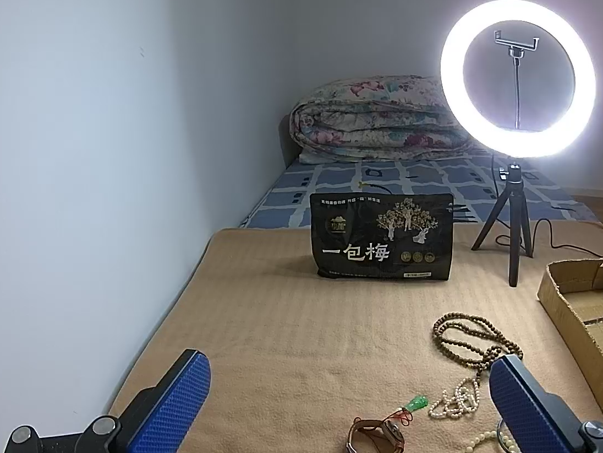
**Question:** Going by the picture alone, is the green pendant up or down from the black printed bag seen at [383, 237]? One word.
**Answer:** Down

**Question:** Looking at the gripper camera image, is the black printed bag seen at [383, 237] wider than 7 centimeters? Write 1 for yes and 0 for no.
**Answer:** 1

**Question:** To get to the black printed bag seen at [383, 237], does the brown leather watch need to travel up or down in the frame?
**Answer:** Up

